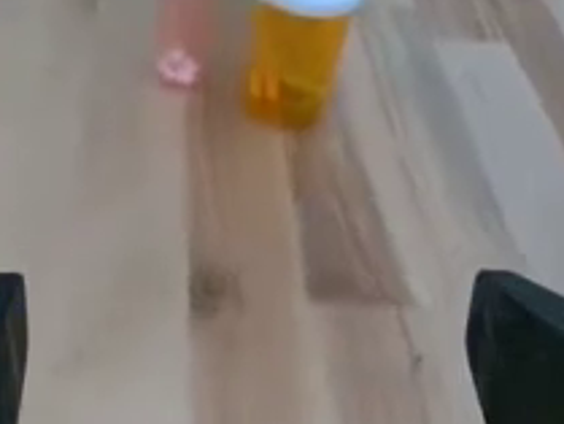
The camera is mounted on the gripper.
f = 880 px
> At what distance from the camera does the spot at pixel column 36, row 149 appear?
around 0.349 metres
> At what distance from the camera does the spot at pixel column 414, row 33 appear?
around 0.472 metres
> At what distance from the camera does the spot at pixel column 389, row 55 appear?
around 0.452 metres
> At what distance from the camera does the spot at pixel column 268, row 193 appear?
around 0.358 metres
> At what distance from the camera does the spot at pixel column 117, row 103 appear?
around 0.381 metres
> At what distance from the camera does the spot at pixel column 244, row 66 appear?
around 0.421 metres
